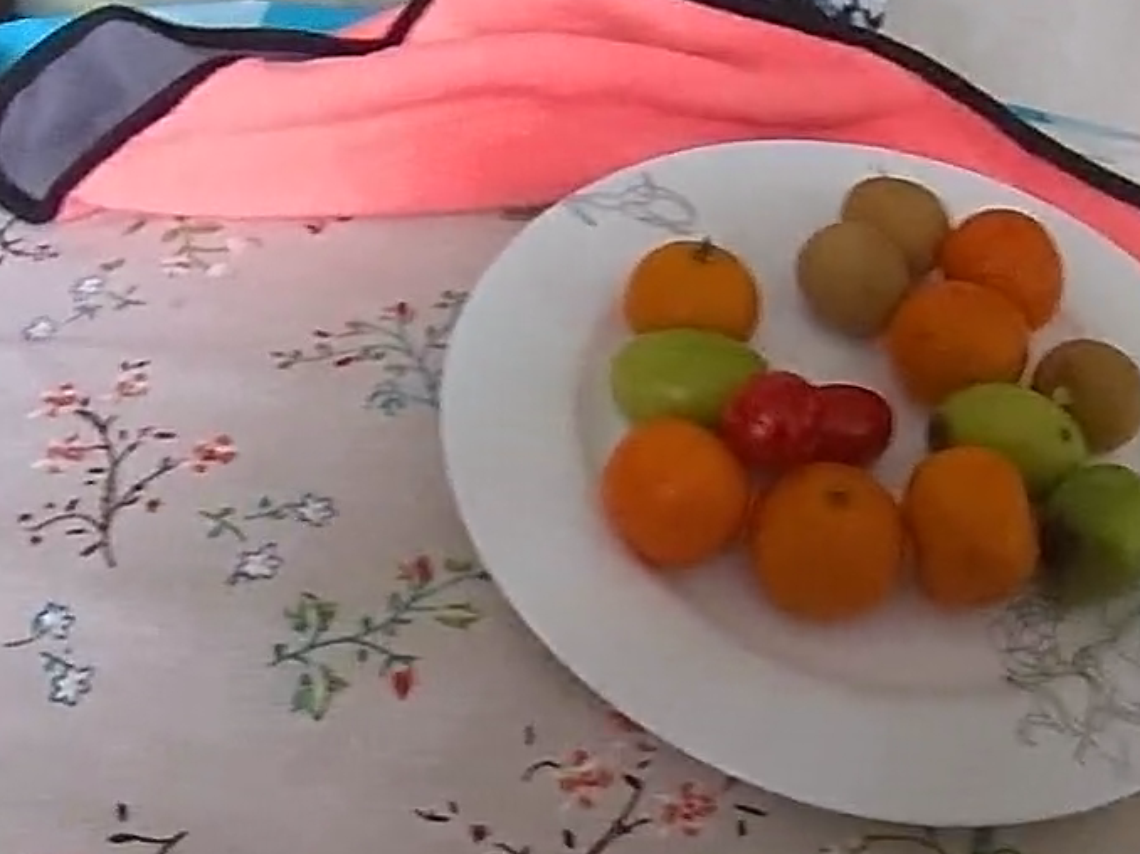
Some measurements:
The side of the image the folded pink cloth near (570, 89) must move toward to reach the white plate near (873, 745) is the right.
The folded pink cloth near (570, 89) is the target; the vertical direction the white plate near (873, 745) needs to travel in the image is up.
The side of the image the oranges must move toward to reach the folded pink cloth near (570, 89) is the left.
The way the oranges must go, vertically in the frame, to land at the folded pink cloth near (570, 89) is up.
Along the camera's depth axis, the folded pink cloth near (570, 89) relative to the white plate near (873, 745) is farther.
